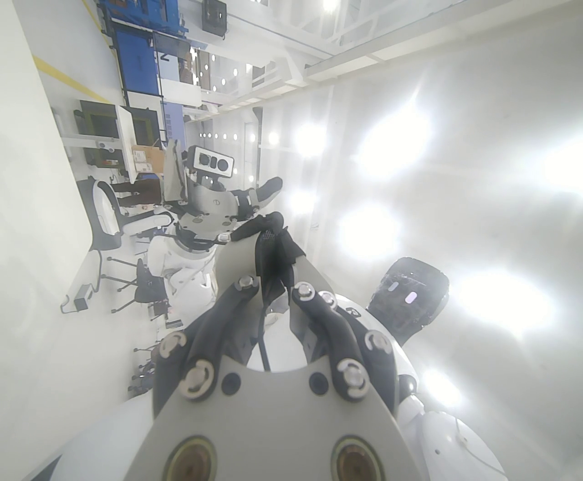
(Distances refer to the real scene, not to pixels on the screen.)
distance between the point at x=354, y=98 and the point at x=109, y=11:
17ft
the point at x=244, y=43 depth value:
15ft
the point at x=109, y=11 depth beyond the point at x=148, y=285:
3ft
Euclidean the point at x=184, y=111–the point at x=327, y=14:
14ft
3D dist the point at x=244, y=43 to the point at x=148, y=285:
18ft
